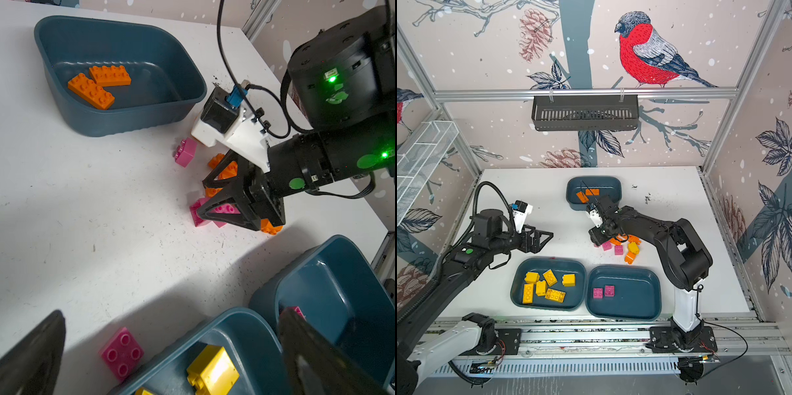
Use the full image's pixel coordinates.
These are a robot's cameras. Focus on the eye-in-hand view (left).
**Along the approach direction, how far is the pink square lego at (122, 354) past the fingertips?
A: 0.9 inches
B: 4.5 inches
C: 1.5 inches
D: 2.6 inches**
D

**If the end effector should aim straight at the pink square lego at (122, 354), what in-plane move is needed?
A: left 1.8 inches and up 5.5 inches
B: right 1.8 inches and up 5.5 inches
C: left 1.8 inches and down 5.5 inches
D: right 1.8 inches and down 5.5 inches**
C

